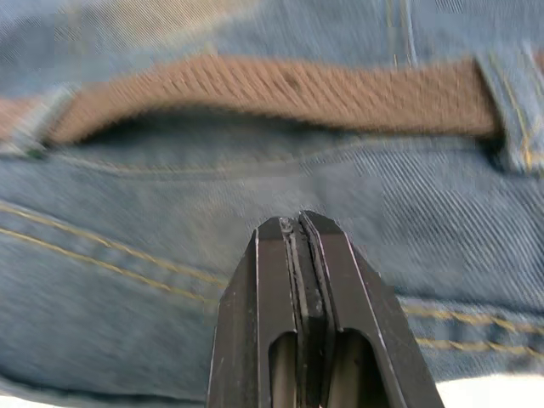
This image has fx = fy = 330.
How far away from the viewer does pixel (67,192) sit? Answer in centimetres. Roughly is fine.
approx. 11 cm

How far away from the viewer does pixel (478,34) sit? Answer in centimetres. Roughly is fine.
approx. 11 cm

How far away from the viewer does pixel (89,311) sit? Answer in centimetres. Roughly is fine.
approx. 10 cm

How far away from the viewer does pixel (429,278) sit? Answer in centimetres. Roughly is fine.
approx. 9 cm

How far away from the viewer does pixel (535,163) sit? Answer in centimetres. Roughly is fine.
approx. 9 cm

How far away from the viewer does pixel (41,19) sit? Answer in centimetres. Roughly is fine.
approx. 19 cm

